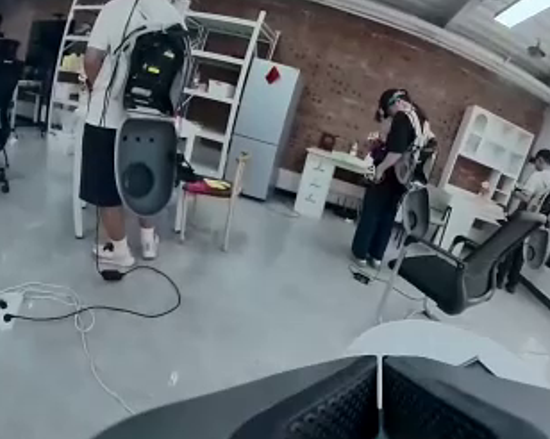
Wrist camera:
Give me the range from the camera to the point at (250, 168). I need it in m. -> 3.12 m
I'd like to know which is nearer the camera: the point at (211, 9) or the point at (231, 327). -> the point at (231, 327)
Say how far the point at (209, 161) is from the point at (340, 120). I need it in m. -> 1.77 m
